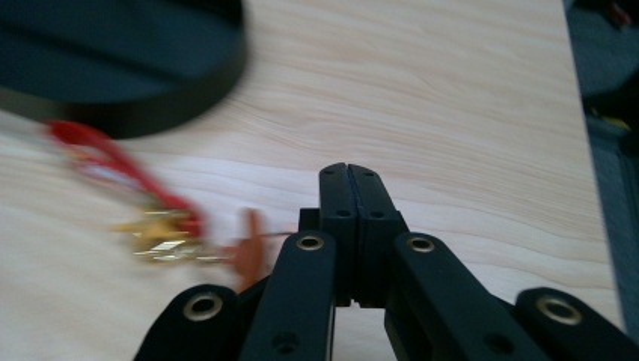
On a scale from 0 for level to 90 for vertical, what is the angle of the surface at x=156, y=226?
Approximately 8 deg.
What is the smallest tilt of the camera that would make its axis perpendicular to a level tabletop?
Approximately 34 deg.
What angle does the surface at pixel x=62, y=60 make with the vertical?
Approximately 89 deg.
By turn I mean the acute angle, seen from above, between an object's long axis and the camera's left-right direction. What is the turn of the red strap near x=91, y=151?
Approximately 36 deg.
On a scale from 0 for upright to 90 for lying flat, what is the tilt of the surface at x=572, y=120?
Approximately 90 deg.
